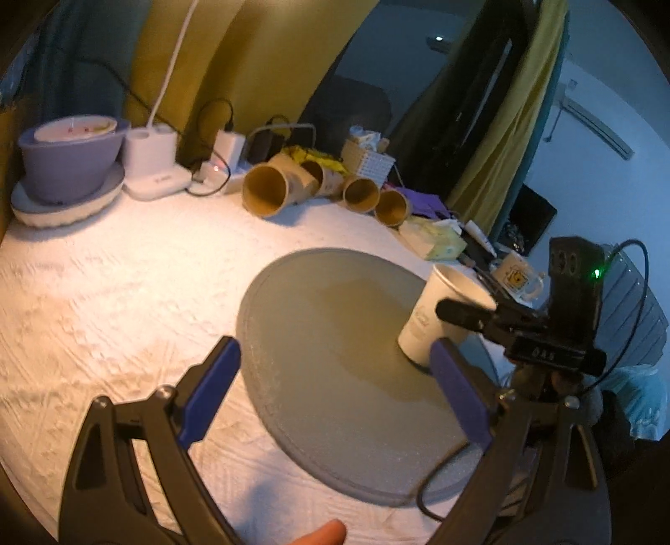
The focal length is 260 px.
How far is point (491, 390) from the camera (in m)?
0.071
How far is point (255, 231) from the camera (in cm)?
30.4
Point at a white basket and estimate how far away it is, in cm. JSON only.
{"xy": [366, 163], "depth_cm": 52.4}
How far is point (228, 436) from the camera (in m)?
0.118
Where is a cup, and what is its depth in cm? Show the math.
Pixel: (361, 192)
Endpoints: (343, 190), (379, 199)
Size in the image = √((379 − 343)² + (199 − 190)²) = 37 px
Actual size ≈ 7.5 cm
Distance = focal length × actual size / size in the image = 260 × 7.5 / 37 = 52.7 cm
